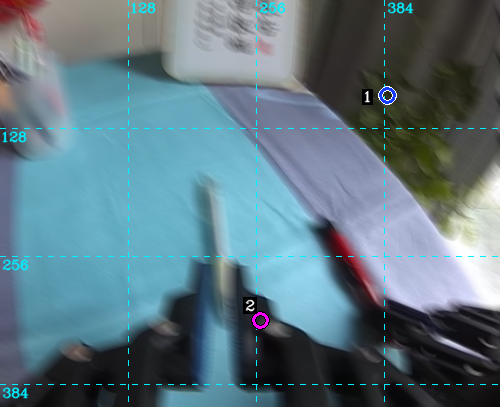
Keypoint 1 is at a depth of 0.527 metres.
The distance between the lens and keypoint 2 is 0.087 metres.
